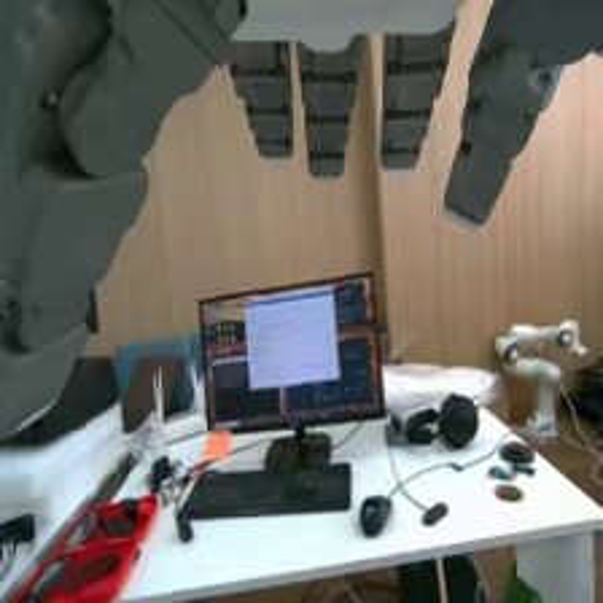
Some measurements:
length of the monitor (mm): 527
